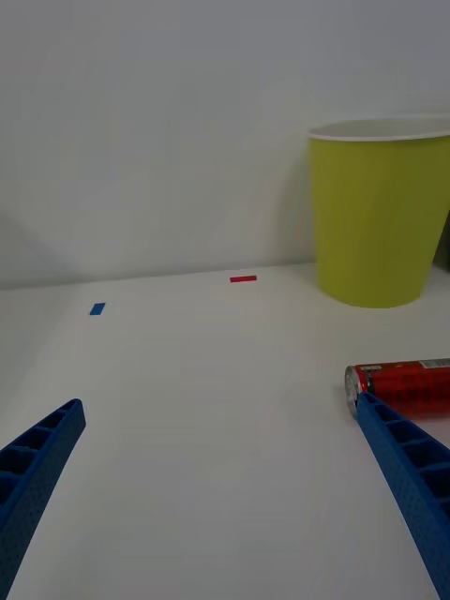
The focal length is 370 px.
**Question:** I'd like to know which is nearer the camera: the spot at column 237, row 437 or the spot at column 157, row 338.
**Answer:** The spot at column 237, row 437

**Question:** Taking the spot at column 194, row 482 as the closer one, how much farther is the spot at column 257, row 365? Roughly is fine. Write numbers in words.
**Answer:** Thirteen centimetres

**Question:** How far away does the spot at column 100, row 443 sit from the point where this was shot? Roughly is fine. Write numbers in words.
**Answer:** Thirty-six centimetres

